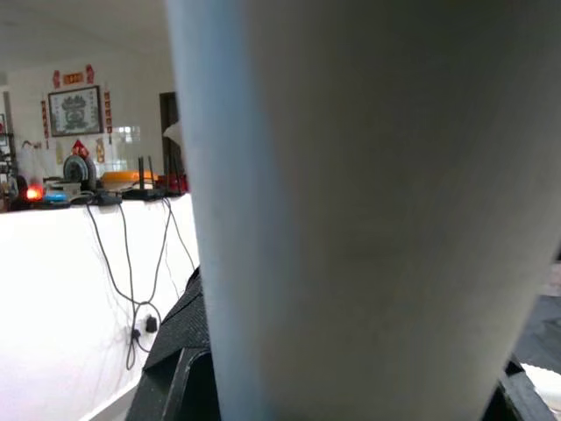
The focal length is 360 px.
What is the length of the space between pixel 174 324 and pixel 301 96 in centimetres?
5.5

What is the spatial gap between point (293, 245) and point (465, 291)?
1.03 inches

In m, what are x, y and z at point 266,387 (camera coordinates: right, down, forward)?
(-0.002, 0.032, 0.061)

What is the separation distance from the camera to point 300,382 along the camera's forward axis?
6.0cm

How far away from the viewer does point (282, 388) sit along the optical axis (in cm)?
6.1

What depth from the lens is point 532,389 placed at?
6.2 centimetres

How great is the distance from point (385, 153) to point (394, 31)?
1.5 cm

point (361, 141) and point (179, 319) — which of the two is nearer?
point (361, 141)

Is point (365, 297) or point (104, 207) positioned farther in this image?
point (104, 207)

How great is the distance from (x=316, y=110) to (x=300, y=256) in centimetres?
2.0

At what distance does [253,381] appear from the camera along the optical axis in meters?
0.062

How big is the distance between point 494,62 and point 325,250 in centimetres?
3.2

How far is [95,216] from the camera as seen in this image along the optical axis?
3.775 ft

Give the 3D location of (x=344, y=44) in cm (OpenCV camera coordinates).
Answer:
(0.8, -2.0, 4.3)

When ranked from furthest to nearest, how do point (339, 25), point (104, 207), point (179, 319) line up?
point (104, 207) > point (179, 319) > point (339, 25)

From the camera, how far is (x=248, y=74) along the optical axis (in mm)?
45

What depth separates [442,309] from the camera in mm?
52

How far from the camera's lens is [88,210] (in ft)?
3.717

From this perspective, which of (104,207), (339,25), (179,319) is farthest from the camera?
(104,207)

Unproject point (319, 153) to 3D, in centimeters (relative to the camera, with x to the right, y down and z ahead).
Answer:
(0.5, -0.7, 4.6)

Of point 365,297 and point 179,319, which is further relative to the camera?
point 179,319

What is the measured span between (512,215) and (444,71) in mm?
22

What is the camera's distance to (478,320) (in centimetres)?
5.4
